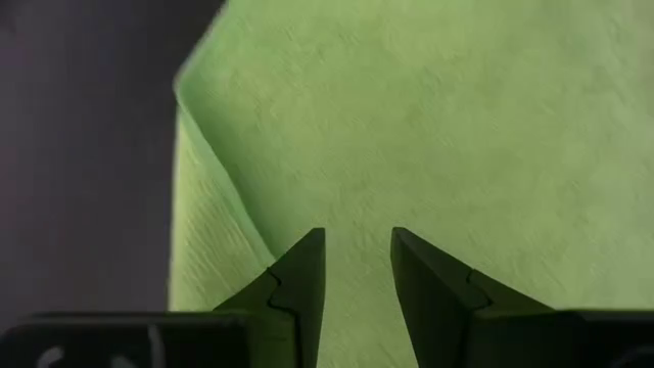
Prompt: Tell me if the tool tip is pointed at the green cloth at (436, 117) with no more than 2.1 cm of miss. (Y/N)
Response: N

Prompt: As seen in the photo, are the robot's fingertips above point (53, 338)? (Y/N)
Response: Y

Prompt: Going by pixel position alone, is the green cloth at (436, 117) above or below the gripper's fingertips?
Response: above

